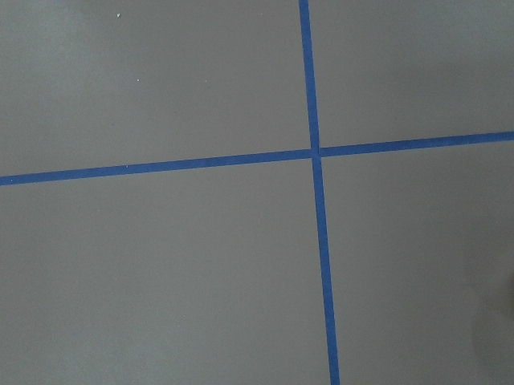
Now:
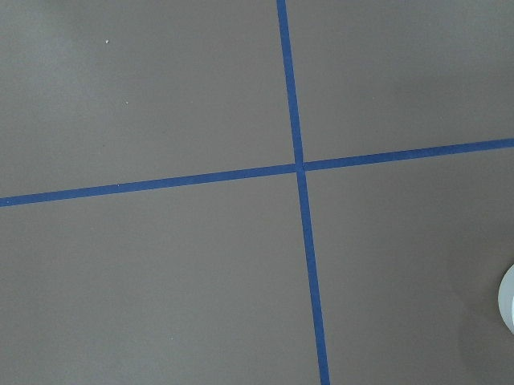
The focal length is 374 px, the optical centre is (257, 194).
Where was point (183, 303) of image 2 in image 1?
[191, 290]
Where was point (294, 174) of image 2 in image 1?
[309, 160]
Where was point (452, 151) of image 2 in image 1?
[473, 142]
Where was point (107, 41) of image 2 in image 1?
[118, 14]
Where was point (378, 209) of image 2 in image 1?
[395, 199]
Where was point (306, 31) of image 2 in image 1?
[326, 12]
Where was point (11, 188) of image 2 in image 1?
[14, 165]
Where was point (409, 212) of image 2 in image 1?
[427, 202]
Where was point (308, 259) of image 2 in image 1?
[321, 248]
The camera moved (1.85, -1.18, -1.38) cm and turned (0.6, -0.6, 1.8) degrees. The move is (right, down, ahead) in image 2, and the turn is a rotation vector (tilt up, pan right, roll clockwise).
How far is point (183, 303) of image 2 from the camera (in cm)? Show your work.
Match in image 1: (191, 290)
Lens distortion: small
With the camera's turn undone = (191, 290) rotated by (-0.6, 0.6, -1.8) degrees = (198, 296)
Parallax in x = 198 − 183 = 15 px
Pixels from centre = 198 − 257 = -59 px
Depth = (focal length × move right − pixels from centre × move ahead) ÷ parallax = (374 × 1.85 − (-59) × (-1.38)) ÷ 15 = (691.9 − 81.42) ÷ 15 = 610.48 ÷ 15 = 40.7 cm
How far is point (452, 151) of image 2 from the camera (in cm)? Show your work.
Match in image 1: (473, 142)
Lens distortion: small
With the camera's turn undone = (473, 142) rotated by (-0.6, 0.6, -1.8) degrees = (476, 139)
Parallax in x = 476 − 452 = 24 px
Pixels from centre = 476 − 257 = 219 px
Depth = (focal length × move right − pixels from centre × move ahead) ÷ parallax = (374 × 1.85 − 219 × (-1.38)) ÷ 24 = (691.9 − (-302.22)) ÷ 24 = 994.12 ÷ 24 = 41.4 cm
